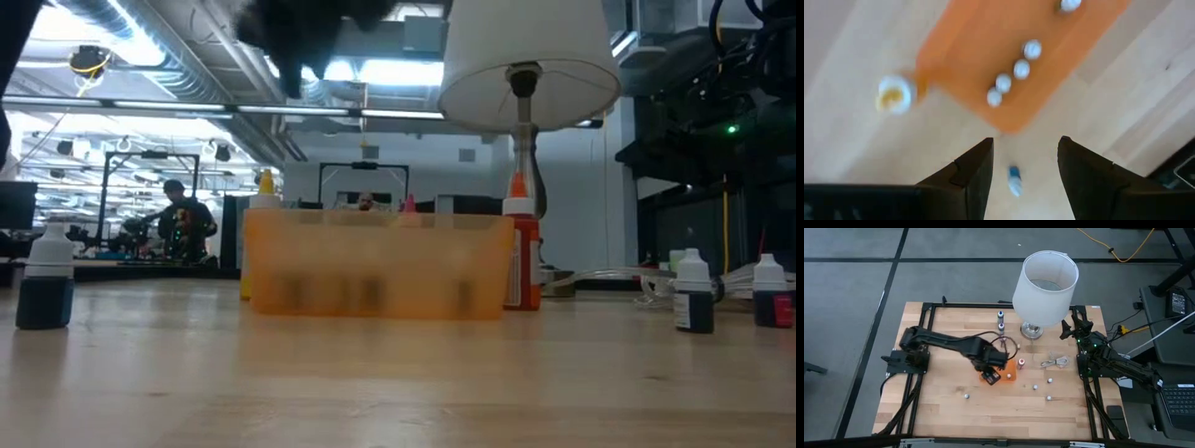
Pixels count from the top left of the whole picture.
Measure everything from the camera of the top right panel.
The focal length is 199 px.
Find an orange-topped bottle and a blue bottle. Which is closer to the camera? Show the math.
Orange-topped bottle: pixel (894, 95), depth ≈ 15.9 cm
Blue bottle: pixel (1014, 181), depth ≈ 27.7 cm
Comparison: 15.9 < 27.7
Closer to the camera: orange-topped bottle
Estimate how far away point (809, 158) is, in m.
0.279
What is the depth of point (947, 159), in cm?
29.1
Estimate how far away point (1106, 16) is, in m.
0.239
